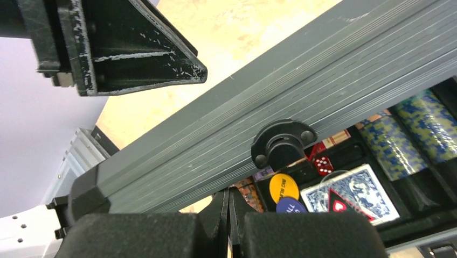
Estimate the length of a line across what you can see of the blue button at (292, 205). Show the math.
Real span ~ 3.7 cm
Opposite edges: (276, 205), (303, 205)
Span in pixels = 303 - 276 = 27 px
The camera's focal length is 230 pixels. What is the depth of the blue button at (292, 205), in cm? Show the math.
Distance = focal length * real span / span in pixels = 230 * 3.7 / 27 = 31.5 cm
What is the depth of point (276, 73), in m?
0.12
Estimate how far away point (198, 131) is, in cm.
13.8
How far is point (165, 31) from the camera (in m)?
0.15
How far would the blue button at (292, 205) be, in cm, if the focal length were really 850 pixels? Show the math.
Distance = focal length * real span / span in pixels = 850 * 3.7 / 27 = 116.5 cm
